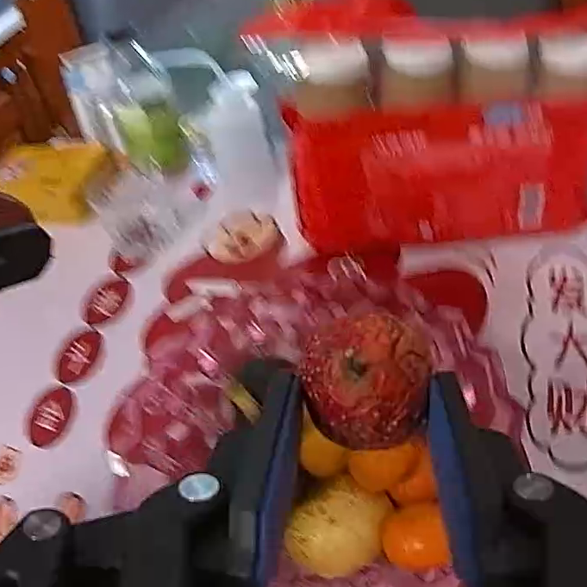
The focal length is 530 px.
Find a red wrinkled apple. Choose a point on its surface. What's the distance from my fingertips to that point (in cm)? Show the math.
Where the fingertips would meet: pixel (367, 394), depth ≈ 12.9 cm
Red wrinkled apple: pixel (366, 378), depth ≈ 10.9 cm
Forward = object depth - fingertip depth = 10.9 - 12.9 = -2.0 cm
Right of the fingertips ≈ 0.0 cm
Down from the fingertips ≈ -0.9 cm
Straight-line distance = √(forward² + right² + down²) = √((-2.0)² + 0.0² + (-0.9)²) = 2.2 cm
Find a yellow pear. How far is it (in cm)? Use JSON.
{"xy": [336, 523], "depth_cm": 27.7}
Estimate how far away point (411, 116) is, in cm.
40.5
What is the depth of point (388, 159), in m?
0.430
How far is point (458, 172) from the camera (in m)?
0.443
